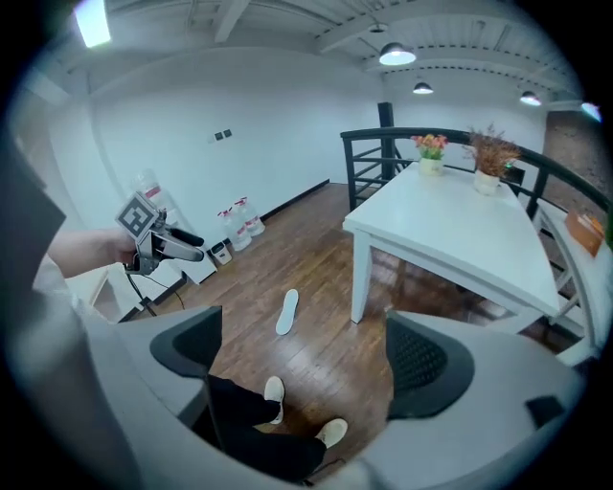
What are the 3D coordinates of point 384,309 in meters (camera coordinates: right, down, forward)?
(0.552, 0.481, 0.881)

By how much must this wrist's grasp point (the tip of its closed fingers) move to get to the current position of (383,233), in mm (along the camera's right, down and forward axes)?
(212, -71, 246)

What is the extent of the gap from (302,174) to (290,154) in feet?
1.433

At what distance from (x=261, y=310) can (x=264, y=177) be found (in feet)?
6.276

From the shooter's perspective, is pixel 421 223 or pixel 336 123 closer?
pixel 421 223

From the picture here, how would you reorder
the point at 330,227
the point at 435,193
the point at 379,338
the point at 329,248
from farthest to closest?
the point at 330,227 > the point at 329,248 > the point at 379,338 > the point at 435,193

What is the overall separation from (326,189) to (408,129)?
221.8 centimetres

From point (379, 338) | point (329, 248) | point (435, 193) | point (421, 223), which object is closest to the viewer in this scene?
point (421, 223)

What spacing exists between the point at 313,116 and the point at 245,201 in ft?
6.839

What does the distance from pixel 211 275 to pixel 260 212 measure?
1.210 meters

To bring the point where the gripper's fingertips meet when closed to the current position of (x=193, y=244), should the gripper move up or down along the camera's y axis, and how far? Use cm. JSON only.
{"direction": "up", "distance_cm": 4.3}

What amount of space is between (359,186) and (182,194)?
2903mm

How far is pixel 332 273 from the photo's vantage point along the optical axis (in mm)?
1247

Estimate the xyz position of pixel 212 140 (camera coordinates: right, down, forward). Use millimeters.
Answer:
(-1203, -1301, 1455)

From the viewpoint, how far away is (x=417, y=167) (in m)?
0.666

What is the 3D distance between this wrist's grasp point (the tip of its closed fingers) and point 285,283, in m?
1.231

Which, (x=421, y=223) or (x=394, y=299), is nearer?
(x=421, y=223)

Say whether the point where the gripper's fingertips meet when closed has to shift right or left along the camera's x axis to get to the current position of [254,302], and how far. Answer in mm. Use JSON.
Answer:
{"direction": "left", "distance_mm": 445}

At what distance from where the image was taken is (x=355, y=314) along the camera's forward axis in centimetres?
81.3

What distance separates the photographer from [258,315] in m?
1.082

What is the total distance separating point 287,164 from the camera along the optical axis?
2317mm

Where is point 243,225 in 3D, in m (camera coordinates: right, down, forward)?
(-0.841, -0.210, 1.884)

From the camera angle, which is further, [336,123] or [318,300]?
[336,123]

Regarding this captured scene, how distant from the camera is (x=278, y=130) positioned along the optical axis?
197.4cm

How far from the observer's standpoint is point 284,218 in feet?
7.518

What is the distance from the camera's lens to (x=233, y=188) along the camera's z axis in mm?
1882

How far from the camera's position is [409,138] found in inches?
28.67
